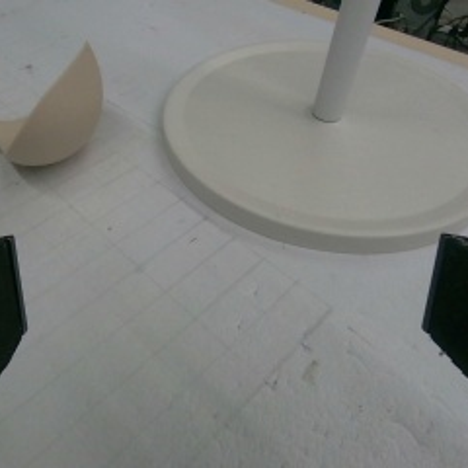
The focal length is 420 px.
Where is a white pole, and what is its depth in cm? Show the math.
Pixel: (346, 63)
Endpoints: (328, 54), (358, 63)
Span in the image = sqrt((358 - 328)**2 + (63 - 54)**2) = 31 px
True span ~ 1.8 cm
Distance from the camera = focal length * true span / span in the image = 420 * 1.8 / 31 = 24.4 cm
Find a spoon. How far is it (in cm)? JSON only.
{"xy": [41, 139], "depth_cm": 23.1}
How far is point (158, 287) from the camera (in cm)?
19.8
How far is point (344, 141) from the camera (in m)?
0.253
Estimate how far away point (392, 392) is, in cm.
16.5
